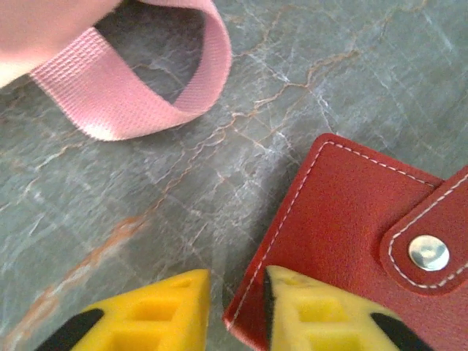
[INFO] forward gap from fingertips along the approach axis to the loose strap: 13 mm
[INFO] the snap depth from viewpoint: 81 mm
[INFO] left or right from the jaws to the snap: Right
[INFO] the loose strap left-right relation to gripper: Left
